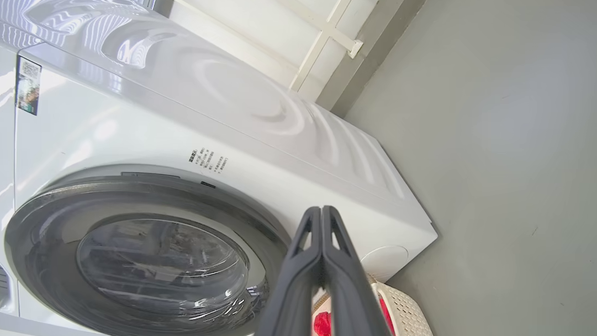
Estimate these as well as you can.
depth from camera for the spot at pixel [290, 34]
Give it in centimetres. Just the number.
131.0
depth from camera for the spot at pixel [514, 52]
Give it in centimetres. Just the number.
61.8
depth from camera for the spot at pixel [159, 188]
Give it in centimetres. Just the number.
39.7
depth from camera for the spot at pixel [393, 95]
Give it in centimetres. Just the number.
104.2
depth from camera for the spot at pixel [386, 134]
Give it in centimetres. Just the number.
98.4
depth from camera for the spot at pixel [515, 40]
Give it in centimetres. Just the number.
63.1
